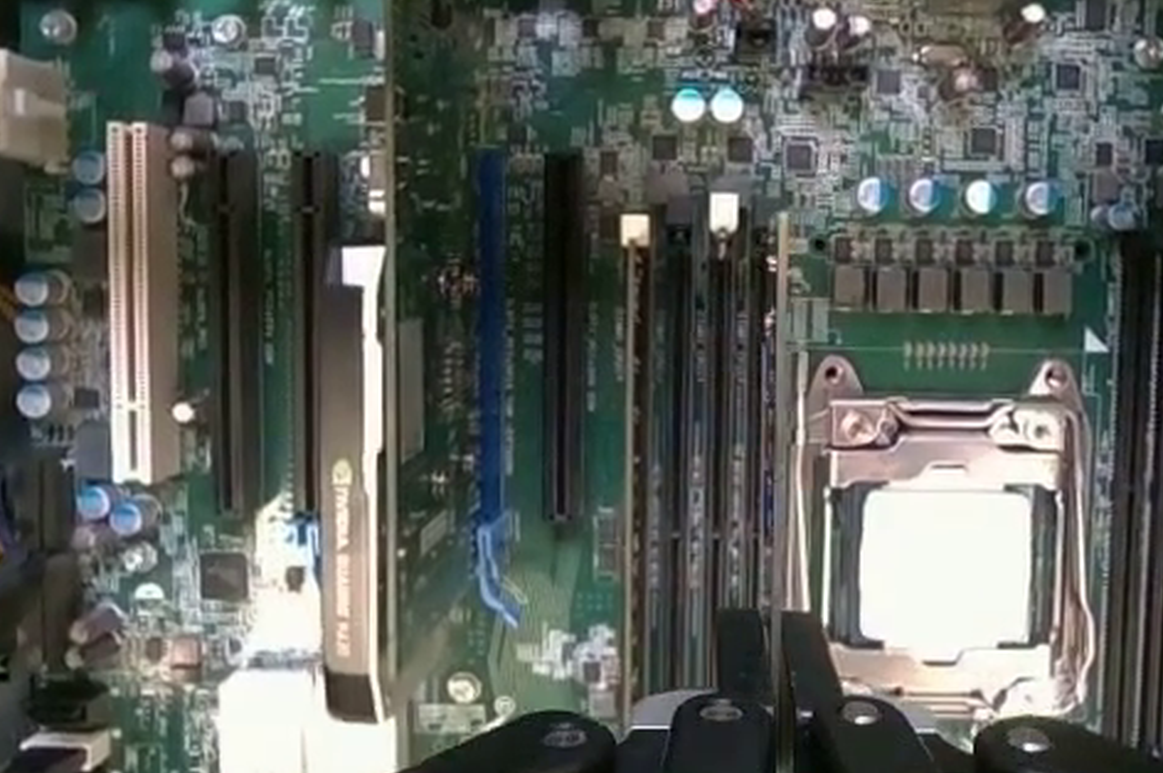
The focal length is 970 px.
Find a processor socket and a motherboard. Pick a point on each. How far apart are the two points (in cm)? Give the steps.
Processor socket: pixel (940, 505), depth: about 24.1 cm
Motherboard: pixel (491, 338), depth: about 23.8 cm
Gap across the image: about 11.8 cm
Depth gap = 24.1 - 23.8 = 0.3 cm
Straight-line distance = sqrt(gap across the image^2 + depth gap^2) = sqrt(11.8^2 + 0.3^2) = 11.8 cm
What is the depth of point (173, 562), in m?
0.24
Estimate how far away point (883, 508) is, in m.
0.24
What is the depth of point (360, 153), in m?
0.24
